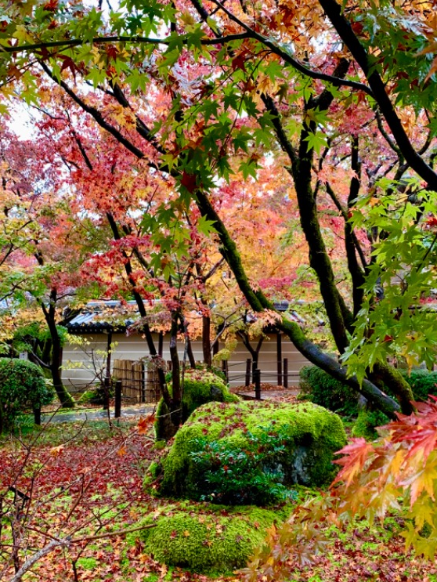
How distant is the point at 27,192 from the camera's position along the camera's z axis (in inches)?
658

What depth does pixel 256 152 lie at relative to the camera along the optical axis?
2538 millimetres

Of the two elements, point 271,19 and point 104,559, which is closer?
point 271,19

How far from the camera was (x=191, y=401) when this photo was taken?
8.74 metres

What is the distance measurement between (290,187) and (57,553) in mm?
6147

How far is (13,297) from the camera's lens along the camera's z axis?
41.0 feet

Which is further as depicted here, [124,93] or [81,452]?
[81,452]

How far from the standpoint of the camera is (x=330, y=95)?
9.21ft

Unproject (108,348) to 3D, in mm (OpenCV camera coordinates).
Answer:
(-3745, 1959, 16738)

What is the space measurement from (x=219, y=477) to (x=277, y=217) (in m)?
5.49

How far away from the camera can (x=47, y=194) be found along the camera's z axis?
442 inches

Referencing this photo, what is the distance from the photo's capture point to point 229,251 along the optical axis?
143 inches

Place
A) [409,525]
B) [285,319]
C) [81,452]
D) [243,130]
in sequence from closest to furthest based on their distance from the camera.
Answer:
[409,525]
[243,130]
[285,319]
[81,452]

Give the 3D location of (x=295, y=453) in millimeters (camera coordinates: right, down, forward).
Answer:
(1060, 2230, 6569)

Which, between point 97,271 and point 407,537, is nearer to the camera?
point 407,537

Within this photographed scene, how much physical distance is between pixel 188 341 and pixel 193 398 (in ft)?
5.25

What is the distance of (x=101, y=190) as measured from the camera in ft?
24.3

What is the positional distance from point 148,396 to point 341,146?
1277 centimetres

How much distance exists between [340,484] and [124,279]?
21.9 feet

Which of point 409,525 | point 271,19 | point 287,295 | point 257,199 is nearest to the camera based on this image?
point 409,525

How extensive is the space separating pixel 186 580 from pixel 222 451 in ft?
5.03

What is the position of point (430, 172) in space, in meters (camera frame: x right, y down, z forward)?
(0.95, -0.53, 2.15)

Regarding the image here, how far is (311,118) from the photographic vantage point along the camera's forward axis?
8.75ft
